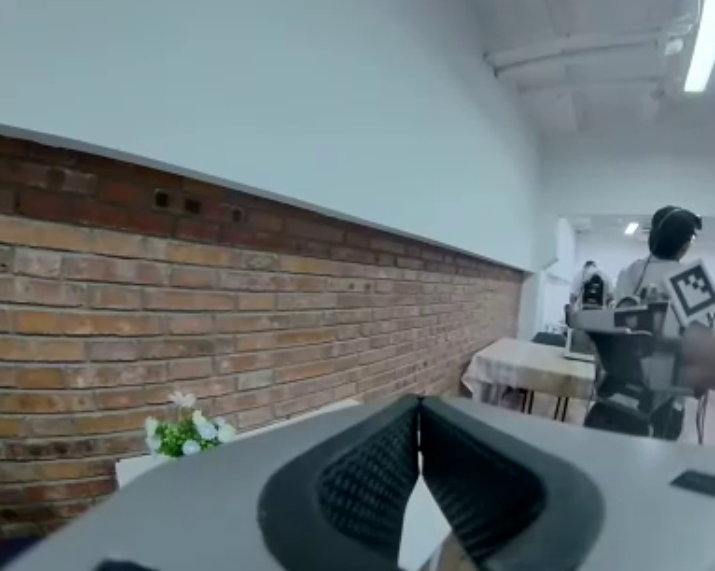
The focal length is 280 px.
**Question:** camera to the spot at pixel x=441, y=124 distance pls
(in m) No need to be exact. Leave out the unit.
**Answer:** 1.14

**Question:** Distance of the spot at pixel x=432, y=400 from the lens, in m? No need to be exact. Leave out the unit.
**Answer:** 0.10

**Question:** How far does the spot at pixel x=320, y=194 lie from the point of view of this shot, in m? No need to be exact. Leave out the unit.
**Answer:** 0.76

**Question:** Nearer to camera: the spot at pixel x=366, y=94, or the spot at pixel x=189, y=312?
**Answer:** spot at pixel x=189, y=312

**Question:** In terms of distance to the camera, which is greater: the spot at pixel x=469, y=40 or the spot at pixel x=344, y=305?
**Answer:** spot at pixel x=469, y=40

